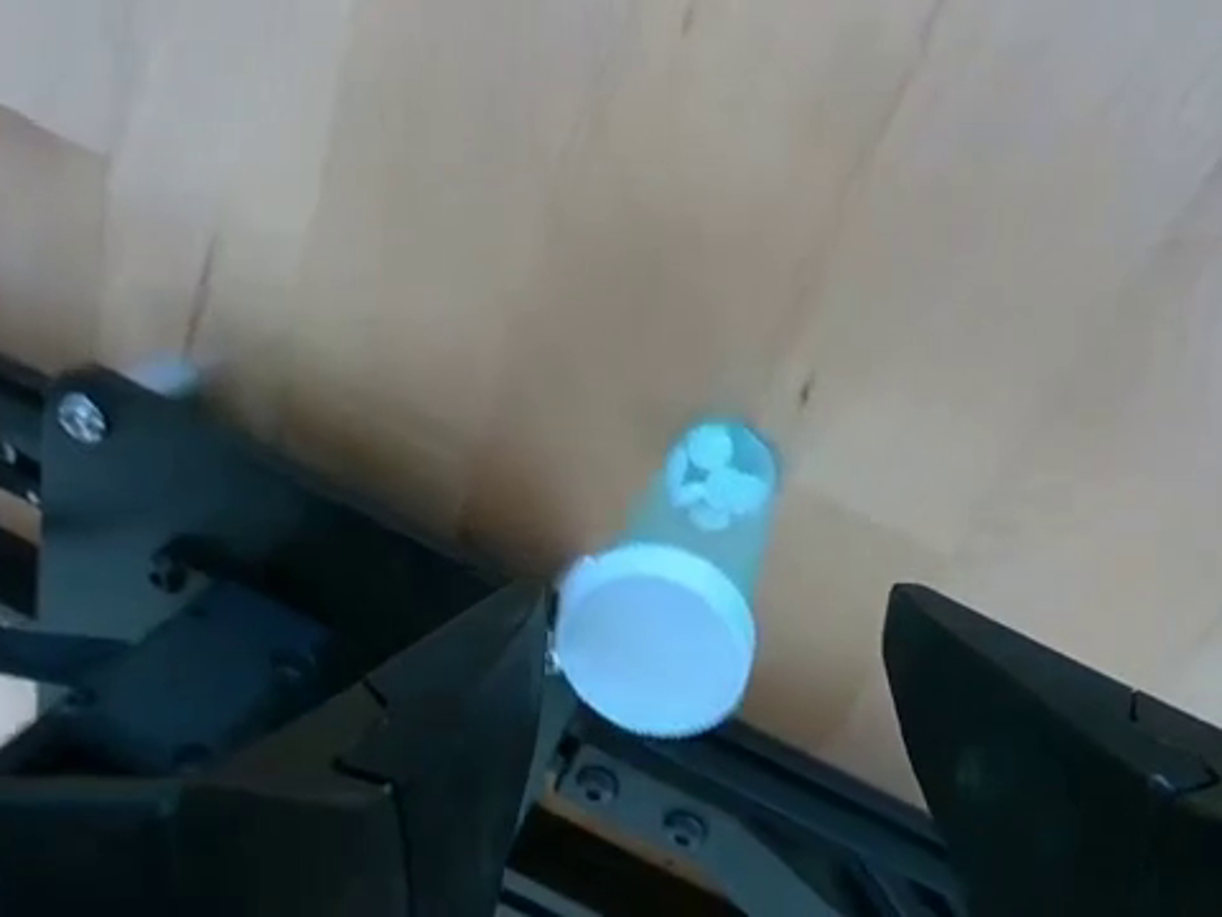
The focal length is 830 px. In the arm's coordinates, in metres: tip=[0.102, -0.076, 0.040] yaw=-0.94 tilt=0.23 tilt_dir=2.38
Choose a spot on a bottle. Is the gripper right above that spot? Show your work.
Bottle: at (678, 599)
Spot straight below the gripper: (710, 609)
Gap right in the image ≈ -0.005 m
Gap up in the image ≈ 0.002 m
Image right, in the arm's axes = (cos(yaw), sin(yaw)) = (cos(-0.94), sin(-0.94)) = (0.590, -0.808)
Image up, in the arm's axes = (-sin(yaw), cos(yaw)) = (0.808, 0.590)
Move = gap right × image right + gap up × image up = -0.005 × (0.590, -0.808) + 0.002 × (0.808, 0.590) = (-0.001, 0.005) m
Goal = tip + move = (0.102, -0.076) + (-0.001, 0.005) = (0.101, -0.071) m
Distance to move = √((-0.001)² + 0.005²) = 0.005 m
Lined up (within 0.02 m)? 0.005 < 0.02, so yes
